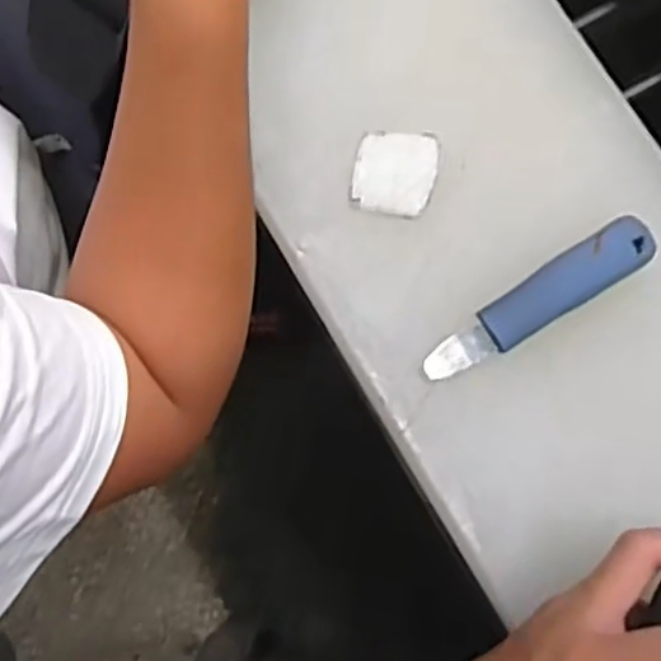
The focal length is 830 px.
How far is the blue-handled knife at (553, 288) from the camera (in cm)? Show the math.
Edge pixels: (423, 374), (650, 230)
True size parallel to the image plane ≈ 16.0 cm
Apparent size = √((650 - 423)² + (374 - 230)²) = 269 px
Distance = focal length · true size / apparent size = 830 · 16.0 / 269 = 49.4 cm
